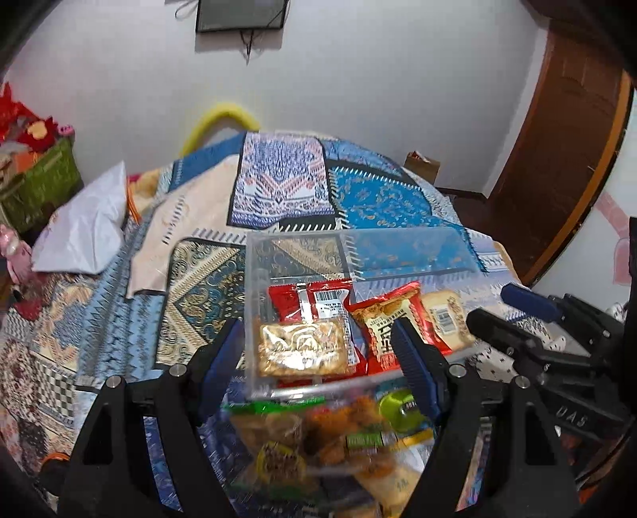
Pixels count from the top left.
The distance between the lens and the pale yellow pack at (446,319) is 0.24 metres.
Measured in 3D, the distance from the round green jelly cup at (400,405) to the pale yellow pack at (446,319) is 0.11 metres.
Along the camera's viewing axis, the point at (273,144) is 0.46 metres out.
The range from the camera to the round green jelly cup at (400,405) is 0.18 metres.
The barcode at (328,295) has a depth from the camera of 0.25 metres.
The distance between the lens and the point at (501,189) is 1.65 metres.
